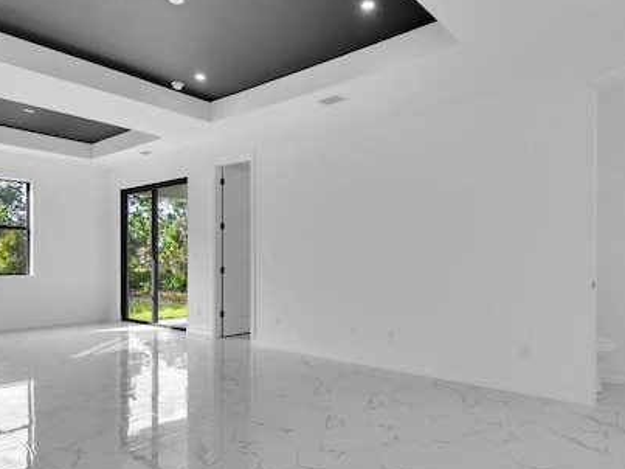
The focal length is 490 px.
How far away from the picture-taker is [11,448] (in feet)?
8.99

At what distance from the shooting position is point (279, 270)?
5925 millimetres

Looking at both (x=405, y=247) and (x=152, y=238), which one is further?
(x=152, y=238)

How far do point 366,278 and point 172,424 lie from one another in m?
2.58

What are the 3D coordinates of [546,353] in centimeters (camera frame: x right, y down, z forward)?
(186, 95, 386)

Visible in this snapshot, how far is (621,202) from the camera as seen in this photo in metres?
4.40

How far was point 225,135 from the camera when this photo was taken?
19.5 feet

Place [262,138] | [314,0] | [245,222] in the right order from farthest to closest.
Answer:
[245,222]
[262,138]
[314,0]

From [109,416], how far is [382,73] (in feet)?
10.4

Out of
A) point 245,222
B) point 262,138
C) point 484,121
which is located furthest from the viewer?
point 245,222

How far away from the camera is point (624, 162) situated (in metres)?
4.41

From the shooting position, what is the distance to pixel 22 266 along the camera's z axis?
7.37 m

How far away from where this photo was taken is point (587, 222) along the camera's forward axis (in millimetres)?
3738

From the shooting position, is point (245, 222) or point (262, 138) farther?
point (245, 222)

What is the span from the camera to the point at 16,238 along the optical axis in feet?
24.0

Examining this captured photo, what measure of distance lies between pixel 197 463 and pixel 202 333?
4.38 meters

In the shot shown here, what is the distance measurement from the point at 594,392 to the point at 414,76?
8.95 feet

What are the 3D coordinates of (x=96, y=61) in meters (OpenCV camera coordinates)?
(-1.84, -1.46, 4.31)

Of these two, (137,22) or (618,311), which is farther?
(618,311)

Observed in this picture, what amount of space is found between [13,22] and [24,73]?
43 cm

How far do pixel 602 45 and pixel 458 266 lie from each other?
6.47 feet

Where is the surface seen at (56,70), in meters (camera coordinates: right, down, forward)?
(-2.06, -1.31, 4.06)

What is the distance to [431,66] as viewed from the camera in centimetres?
367
